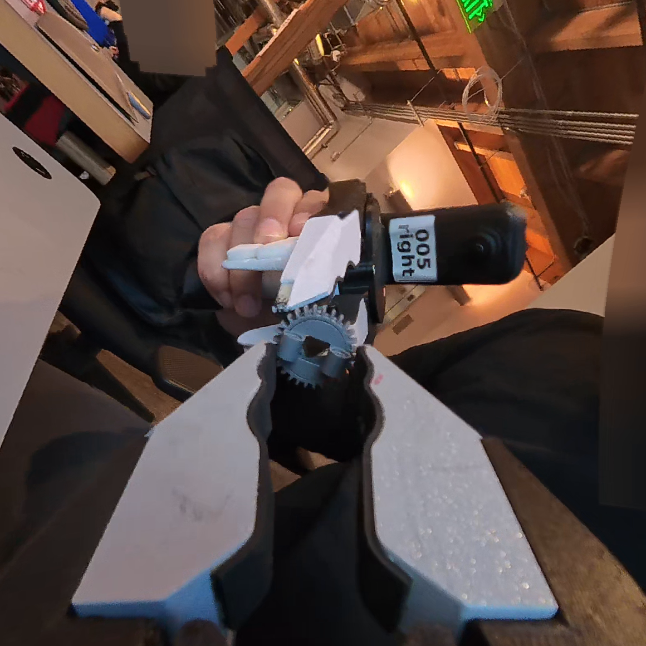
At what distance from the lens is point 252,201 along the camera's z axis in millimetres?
1073

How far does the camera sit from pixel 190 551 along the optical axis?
0.214 ft

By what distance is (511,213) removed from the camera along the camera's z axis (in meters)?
0.25

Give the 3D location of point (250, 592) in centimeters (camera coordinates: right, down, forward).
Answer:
(-1.2, 4.5, 6.7)

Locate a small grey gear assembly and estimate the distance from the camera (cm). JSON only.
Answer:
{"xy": [314, 348], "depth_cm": 14.5}

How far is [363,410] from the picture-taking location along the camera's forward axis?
0.11m

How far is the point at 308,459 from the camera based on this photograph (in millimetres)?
484

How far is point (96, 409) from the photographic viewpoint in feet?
0.81

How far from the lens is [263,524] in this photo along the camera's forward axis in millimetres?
71

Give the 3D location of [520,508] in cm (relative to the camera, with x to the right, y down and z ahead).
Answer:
(3.4, 3.3, 7.4)

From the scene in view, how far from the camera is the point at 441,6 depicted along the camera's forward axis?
4.77 meters
